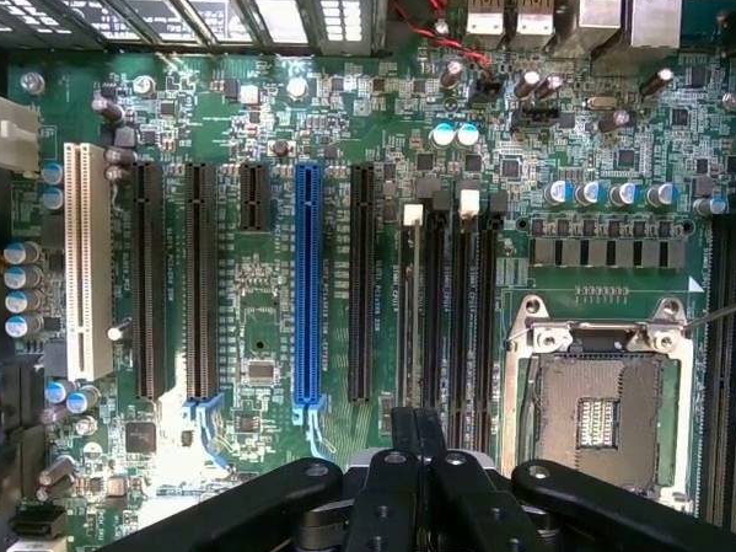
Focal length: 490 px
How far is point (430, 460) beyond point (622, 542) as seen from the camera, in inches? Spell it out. one inch
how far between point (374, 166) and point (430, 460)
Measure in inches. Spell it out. four inches
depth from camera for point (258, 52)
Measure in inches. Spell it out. seven inches
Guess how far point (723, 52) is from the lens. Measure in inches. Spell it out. seven inches
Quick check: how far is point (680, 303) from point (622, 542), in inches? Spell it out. five inches
